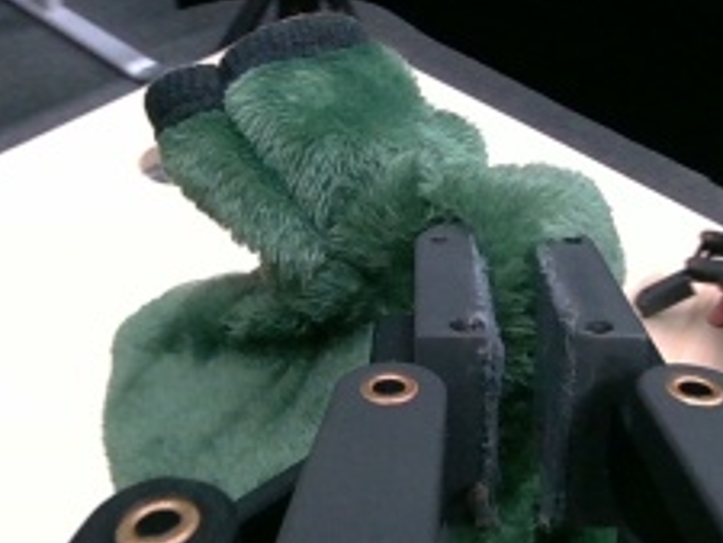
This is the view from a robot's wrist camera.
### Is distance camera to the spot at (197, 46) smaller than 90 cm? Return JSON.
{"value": false}

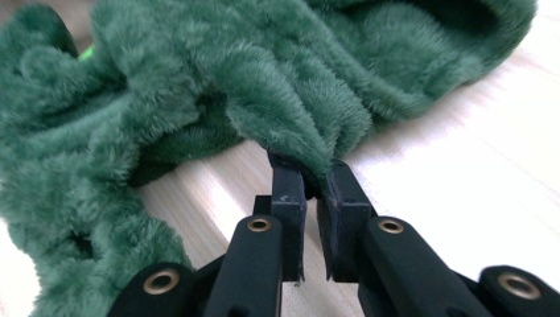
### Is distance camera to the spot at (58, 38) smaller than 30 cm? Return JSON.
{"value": true}

